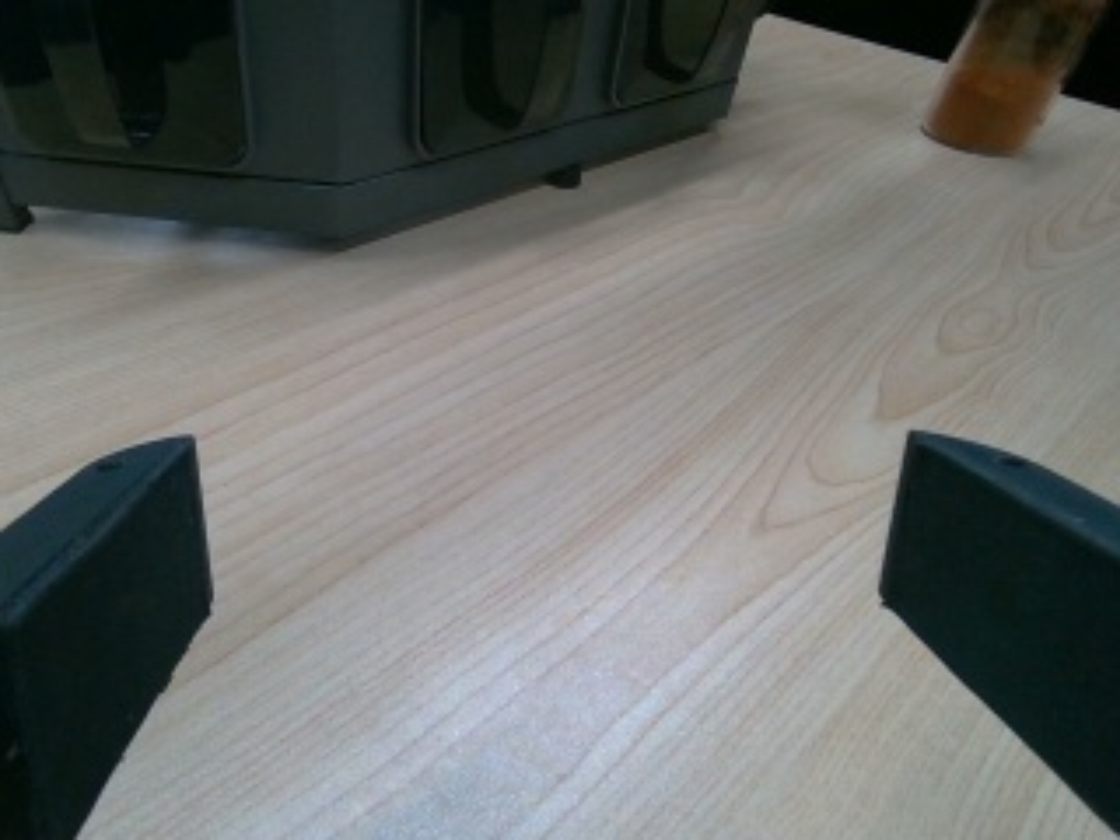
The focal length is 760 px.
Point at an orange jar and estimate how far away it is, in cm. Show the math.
Pixel: (1009, 68)
Endpoints: (959, 39), (1059, 89)
Size in pixels = sqrt((1059 - 959)^2 + (89 - 39)^2) = 112 px
True size: about 5.9 cm
Depth = focal length * true size / size in pixels = 760 * 5.9 / 112 = 40.0 cm
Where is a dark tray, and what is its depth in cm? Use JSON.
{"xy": [320, 106], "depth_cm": 25.8}
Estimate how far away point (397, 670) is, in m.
0.165
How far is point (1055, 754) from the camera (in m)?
0.077
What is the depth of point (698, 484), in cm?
21.6
